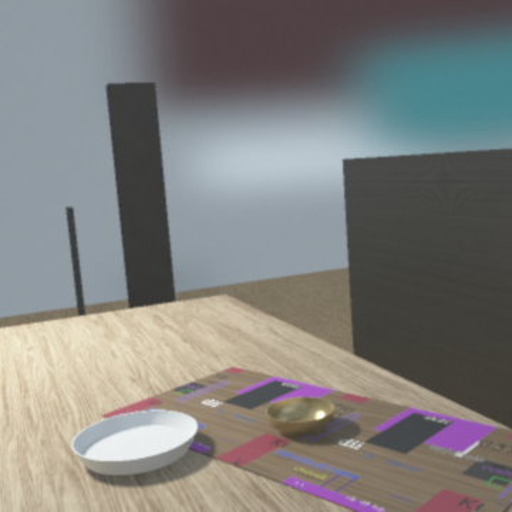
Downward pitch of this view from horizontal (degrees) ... 8
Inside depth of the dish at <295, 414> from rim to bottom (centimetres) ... 2
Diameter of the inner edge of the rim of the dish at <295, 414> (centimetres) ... 7
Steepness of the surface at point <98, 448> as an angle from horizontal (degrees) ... 1
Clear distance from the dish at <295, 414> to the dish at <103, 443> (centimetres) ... 7
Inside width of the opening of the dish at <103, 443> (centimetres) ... 13
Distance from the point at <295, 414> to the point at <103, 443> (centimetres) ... 21
